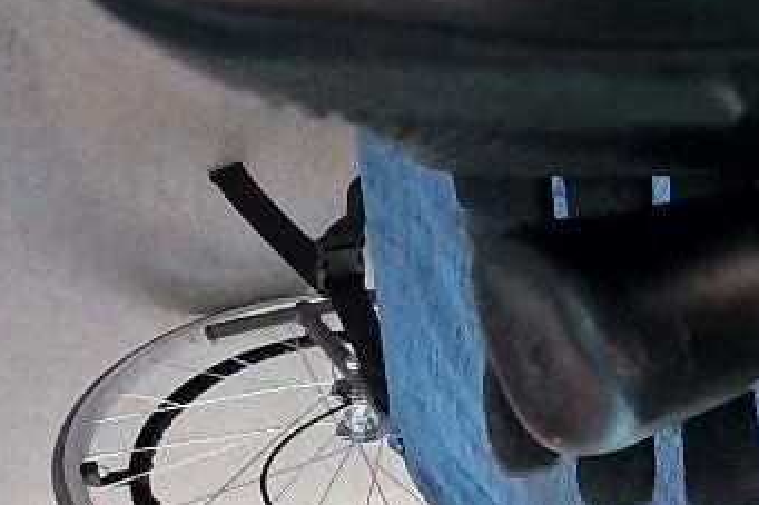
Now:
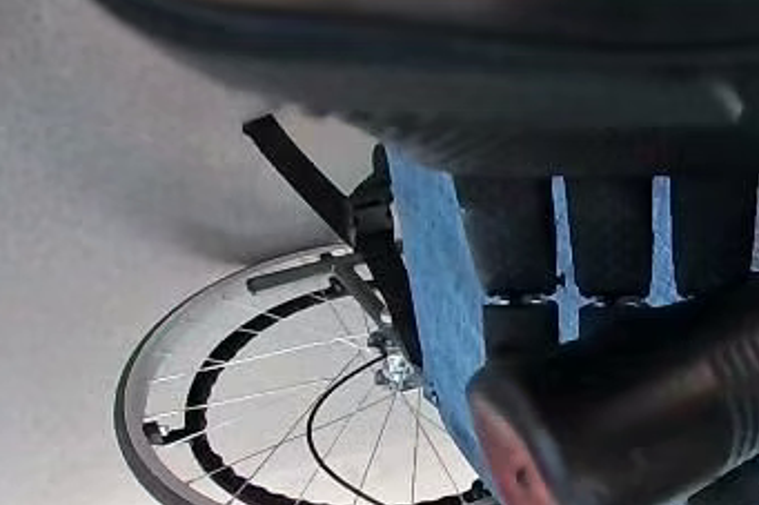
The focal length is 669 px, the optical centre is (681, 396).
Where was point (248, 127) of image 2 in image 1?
[215, 177]
